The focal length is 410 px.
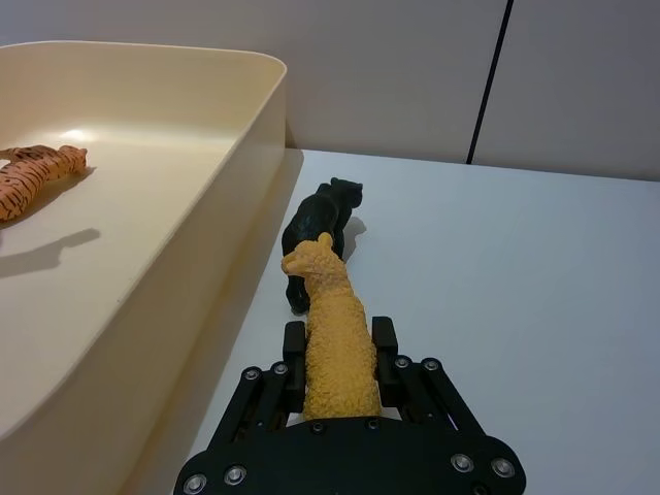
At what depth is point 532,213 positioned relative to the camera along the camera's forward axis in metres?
0.315

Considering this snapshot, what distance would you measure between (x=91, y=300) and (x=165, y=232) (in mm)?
67

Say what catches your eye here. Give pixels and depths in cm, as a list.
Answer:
- yellow toy (330, 295): 17.3 cm
- table (537, 268): 27.2 cm
- black toy (321, 222): 22.2 cm

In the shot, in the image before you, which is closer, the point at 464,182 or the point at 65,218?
the point at 65,218

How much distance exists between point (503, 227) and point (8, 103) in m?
0.412

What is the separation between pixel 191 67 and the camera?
0.336m

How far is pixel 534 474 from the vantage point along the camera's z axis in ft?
0.581

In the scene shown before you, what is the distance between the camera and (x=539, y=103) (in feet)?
1.106

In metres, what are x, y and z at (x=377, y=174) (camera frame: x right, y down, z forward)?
(0.039, -0.062, 0.344)

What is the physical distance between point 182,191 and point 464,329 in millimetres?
230

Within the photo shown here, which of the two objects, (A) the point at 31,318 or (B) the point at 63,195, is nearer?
(A) the point at 31,318

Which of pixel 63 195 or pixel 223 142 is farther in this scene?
pixel 223 142

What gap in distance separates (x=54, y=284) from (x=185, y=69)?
0.661ft

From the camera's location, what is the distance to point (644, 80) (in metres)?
0.316

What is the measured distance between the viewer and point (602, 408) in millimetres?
200

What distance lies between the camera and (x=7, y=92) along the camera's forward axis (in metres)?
0.333

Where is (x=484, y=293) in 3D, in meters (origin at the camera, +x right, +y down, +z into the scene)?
(0.095, 0.029, 0.254)

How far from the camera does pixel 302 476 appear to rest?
0.322 feet
